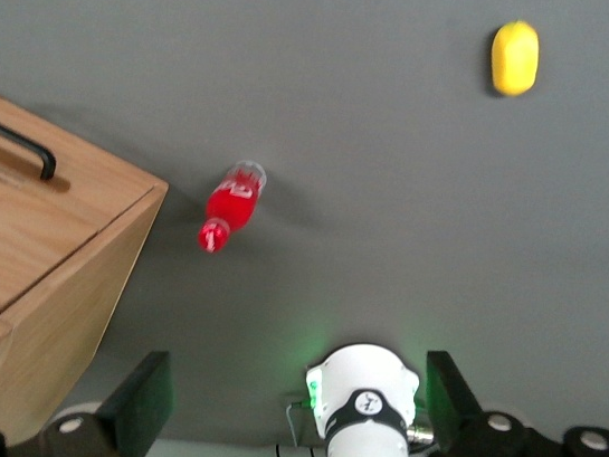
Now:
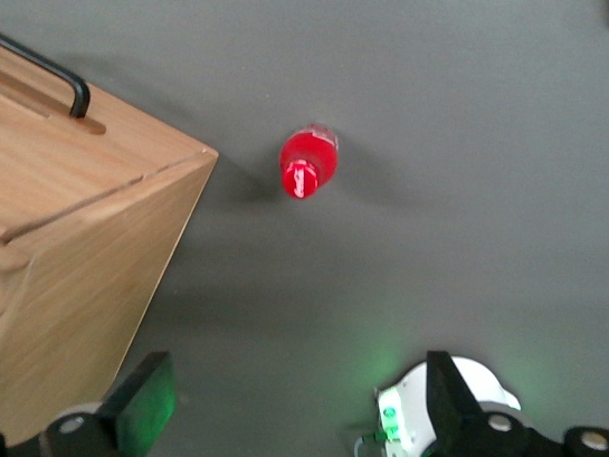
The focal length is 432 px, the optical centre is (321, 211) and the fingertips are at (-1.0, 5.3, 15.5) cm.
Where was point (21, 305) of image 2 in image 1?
[10, 349]
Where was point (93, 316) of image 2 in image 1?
[65, 330]
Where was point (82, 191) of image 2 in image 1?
[49, 258]
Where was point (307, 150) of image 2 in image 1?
[221, 210]
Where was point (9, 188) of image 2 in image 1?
out of view
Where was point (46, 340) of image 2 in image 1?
[30, 357]
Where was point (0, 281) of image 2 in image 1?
out of view
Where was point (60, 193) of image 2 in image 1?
[34, 265]
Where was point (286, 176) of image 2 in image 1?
[201, 235]
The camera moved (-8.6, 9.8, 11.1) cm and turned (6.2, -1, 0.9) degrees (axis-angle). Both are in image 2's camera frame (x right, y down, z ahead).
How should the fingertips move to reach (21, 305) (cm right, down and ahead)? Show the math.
In image 1: (10, 349)
Lens distortion: small
Without the rotation = (10, 349) rotated by (-6.2, 1, -0.9) degrees = (11, 406)
Parallax in y = 406 - 305 = 101 px
Pixels from centre = 406 - 211 = 195 px
Depth = (focal length * move down - pixels from centre * move ahead) / parallax = (432 * 9.8 - 195 * 11.1) / 101 = (4233.6 - 2164.5) / 101 = 2069.1 / 101 = 20.5 cm
Right of the camera: about -14.4 cm
Down from the camera: about 4.5 cm
Offset = (right, down, depth) - fingertips = (-14.4, 4.5, 20.5) - (-1.0, 5.3, 15.5) = (-13.4, -0.8, 5.0) cm
Would the fingertips close on that exact spot? no
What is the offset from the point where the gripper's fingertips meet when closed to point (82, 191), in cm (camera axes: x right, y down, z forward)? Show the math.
In image 1: (49, 258)
Lens distortion: small
Without the rotation = (49, 258) rotated by (-6.2, 1, -0.9) degrees = (56, 310)
Parallax in y = 310 - 191 = 119 px
Pixels from centre = 310 - 211 = 99 px
Depth = (focal length * move down - pixels from centre * move ahead) / parallax = (432 * 9.8 - 99 * 11.1) / 119 = (4233.6 - 1098.9) / 119 = 3134.7 / 119 = 26.3 cm
Right of the camera: about -14.7 cm
Down from the camera: about -1.2 cm
Offset = (right, down, depth) - fingertips = (-14.7, -1.2, 26.3) - (-1.0, 5.3, 15.5) = (-13.7, -6.5, 10.8) cm
Would the fingertips close on that exact spot? no
